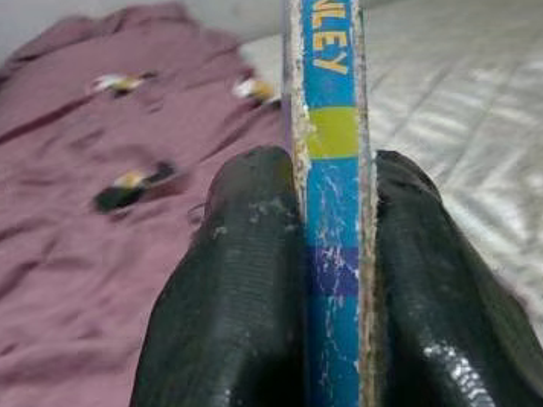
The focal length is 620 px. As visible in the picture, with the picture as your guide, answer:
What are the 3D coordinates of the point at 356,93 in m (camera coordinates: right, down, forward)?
(0.010, -0.013, 0.075)

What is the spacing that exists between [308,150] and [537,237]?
443 millimetres

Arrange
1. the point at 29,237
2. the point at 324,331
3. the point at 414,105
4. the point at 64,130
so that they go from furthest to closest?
the point at 64,130 > the point at 414,105 > the point at 29,237 > the point at 324,331

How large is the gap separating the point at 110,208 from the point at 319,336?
567 millimetres

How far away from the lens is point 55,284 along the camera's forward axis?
1.745ft

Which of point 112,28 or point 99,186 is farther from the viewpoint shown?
point 112,28

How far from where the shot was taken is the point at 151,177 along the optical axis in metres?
0.670

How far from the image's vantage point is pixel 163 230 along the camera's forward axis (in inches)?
21.92

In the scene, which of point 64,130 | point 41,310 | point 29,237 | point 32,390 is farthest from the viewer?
point 64,130

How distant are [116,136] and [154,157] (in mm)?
131

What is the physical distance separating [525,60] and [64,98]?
72.0 cm

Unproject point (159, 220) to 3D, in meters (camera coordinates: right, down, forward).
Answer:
(-0.103, 0.015, 0.574)

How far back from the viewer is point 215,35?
3.881ft

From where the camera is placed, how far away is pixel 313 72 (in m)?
0.077

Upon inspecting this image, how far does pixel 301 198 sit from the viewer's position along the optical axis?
0.073 metres

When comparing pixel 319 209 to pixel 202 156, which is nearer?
pixel 319 209

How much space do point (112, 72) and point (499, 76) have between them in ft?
2.192

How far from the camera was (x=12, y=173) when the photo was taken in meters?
0.800

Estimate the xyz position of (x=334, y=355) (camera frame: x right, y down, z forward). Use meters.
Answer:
(0.007, 0.016, 0.067)

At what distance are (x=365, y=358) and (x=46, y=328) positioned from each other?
45.5 centimetres

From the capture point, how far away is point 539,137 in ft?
2.003

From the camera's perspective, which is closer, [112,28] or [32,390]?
[32,390]

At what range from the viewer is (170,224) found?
565mm
